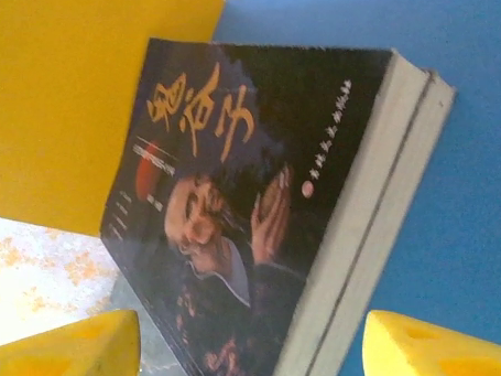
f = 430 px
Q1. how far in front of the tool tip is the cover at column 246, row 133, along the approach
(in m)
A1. 0.112 m from the fingertips.

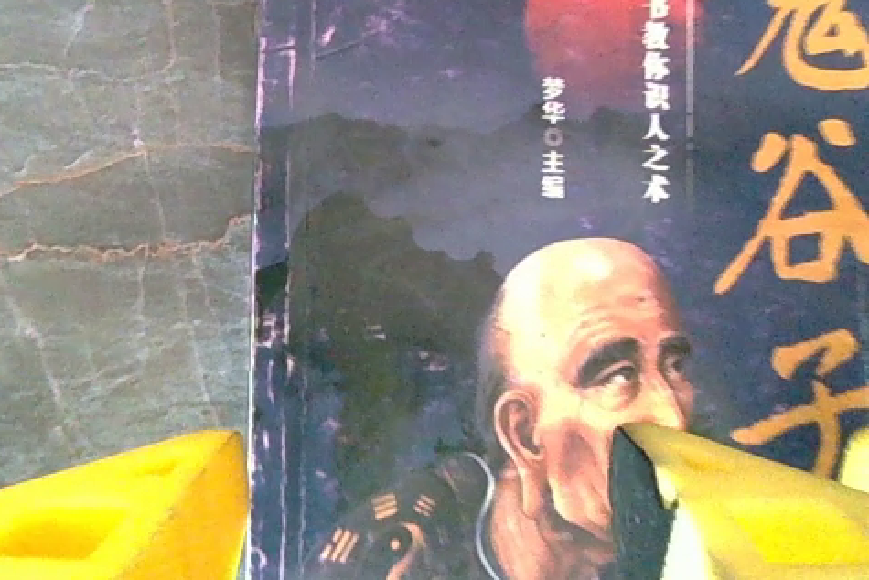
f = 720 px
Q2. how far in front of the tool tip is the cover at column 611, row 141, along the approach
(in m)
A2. 0.052 m from the fingertips.

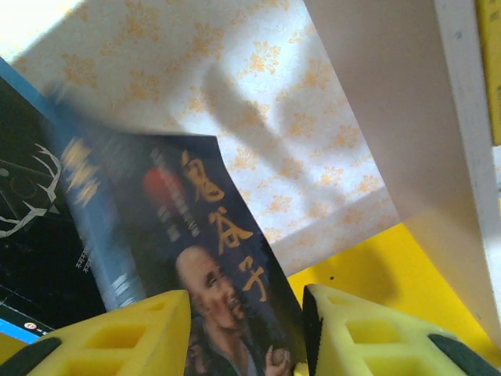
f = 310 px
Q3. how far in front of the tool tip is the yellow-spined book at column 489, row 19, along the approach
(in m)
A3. 0.052 m from the fingertips.

